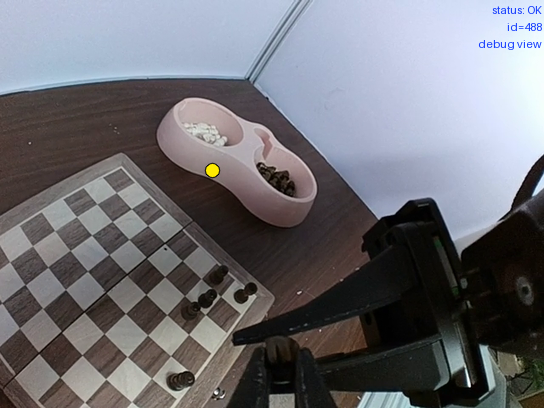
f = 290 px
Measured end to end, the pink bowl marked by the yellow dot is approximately two hundred eighty-six millimetres.
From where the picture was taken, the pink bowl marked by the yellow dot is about four hundred forty-one millimetres away.
